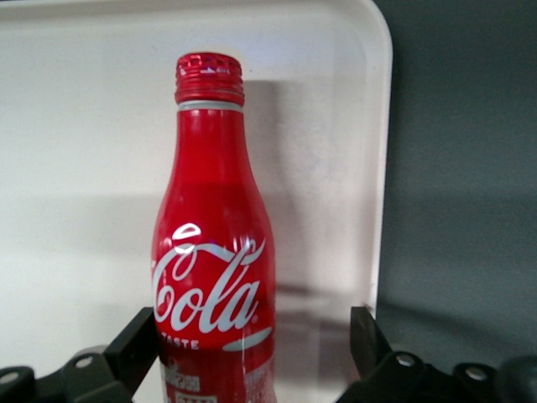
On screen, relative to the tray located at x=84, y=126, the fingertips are lower.
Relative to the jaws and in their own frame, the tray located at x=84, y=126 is 10 centimetres to the left, 9 centimetres up and 4 centimetres forward.
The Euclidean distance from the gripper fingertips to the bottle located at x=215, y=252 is 5 centimetres.
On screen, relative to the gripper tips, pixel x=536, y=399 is lower.
